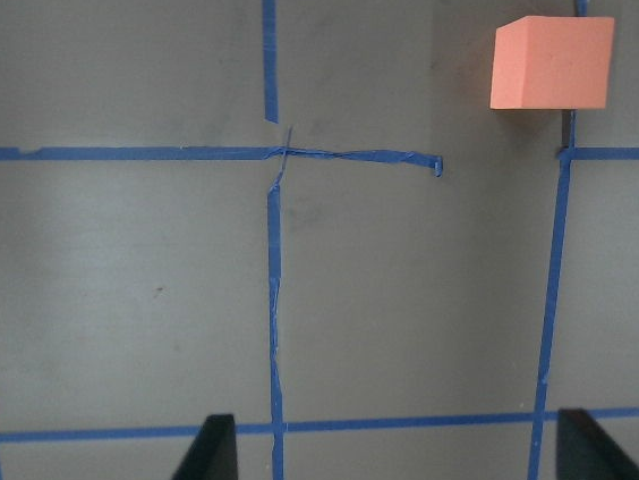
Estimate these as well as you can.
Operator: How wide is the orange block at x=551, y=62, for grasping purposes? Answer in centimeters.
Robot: Probably around 8.0cm.
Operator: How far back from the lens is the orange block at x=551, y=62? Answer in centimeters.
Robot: Somewhere near 35.0cm.
